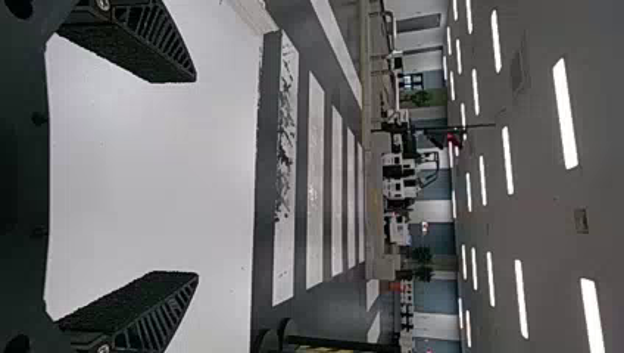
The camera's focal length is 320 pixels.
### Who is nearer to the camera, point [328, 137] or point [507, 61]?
Point [328, 137]

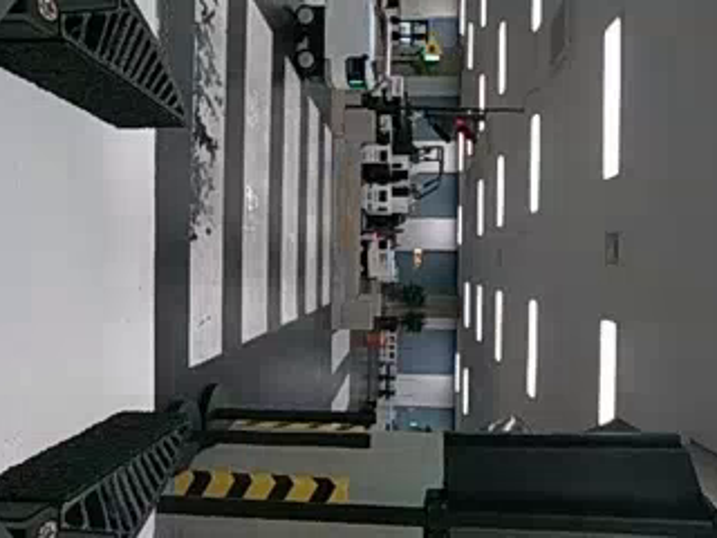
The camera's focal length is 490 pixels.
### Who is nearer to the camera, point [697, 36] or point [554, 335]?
Point [697, 36]

